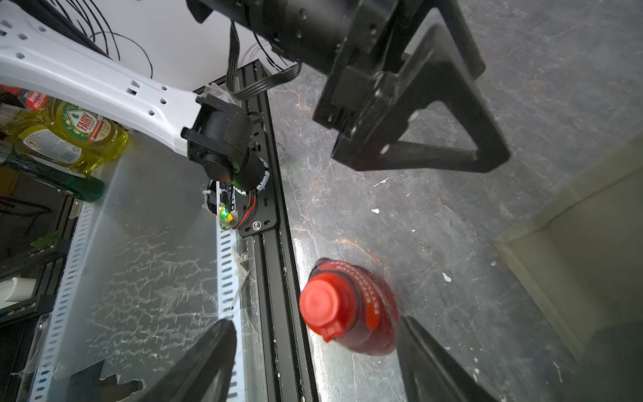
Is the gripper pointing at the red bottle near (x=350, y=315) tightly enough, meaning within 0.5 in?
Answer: No
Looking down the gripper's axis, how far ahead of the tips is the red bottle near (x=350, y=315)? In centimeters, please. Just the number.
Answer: 1.7
